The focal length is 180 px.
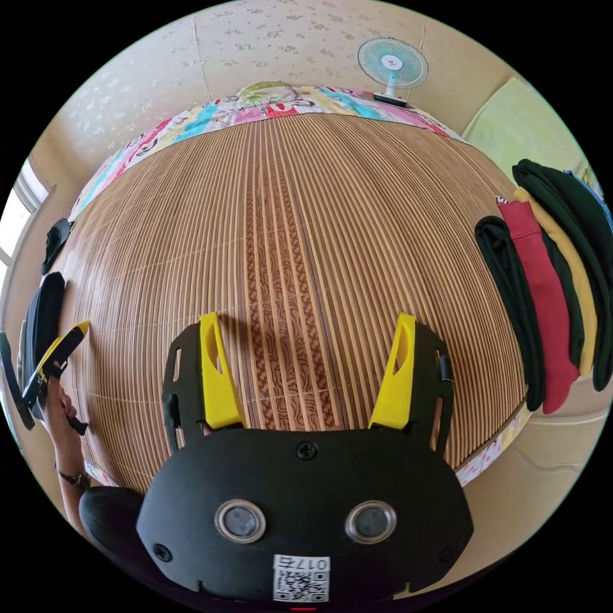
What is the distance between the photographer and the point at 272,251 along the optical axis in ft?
0.66

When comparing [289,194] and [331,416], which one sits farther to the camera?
[289,194]

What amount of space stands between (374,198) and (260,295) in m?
0.22

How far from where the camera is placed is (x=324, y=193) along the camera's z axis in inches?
8.99

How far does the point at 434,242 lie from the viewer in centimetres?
20.3

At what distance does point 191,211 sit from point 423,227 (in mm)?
352

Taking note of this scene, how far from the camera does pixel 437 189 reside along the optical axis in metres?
0.24

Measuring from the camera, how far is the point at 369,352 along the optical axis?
0.554 feet

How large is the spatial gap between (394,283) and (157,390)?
295 mm

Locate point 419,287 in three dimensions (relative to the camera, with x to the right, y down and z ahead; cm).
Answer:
(13.0, -3.1, 18.3)

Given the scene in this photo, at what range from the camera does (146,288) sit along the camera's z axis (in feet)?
0.62

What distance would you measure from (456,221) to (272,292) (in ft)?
1.05

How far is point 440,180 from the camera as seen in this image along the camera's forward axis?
24.9cm

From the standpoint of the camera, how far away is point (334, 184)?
23.4cm

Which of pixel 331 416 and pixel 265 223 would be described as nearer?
pixel 331 416

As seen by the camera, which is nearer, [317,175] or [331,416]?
[331,416]

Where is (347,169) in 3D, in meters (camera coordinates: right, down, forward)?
(0.069, -0.246, 0.245)

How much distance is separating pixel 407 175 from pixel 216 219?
13.43 inches

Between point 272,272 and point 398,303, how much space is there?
0.14m

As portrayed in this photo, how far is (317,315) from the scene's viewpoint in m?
0.18

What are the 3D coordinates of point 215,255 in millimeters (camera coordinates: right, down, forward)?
(-113, -73, 201)
